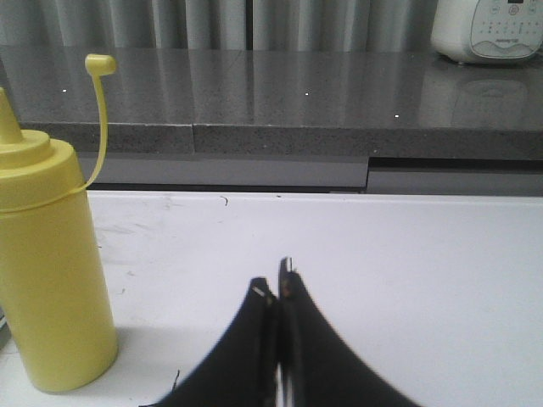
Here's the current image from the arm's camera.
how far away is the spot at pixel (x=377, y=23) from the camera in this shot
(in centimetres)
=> About 107.6 cm from the camera.
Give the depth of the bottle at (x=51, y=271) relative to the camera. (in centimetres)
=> About 24.6 cm from the camera.
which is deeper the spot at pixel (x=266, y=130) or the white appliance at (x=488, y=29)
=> The white appliance at (x=488, y=29), by depth.
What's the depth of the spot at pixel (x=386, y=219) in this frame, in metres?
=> That's 0.500 m.
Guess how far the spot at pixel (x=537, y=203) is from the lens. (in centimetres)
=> It's about 53.5 cm away.
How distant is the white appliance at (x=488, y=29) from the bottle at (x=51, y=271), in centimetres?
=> Just about 87.1 cm.
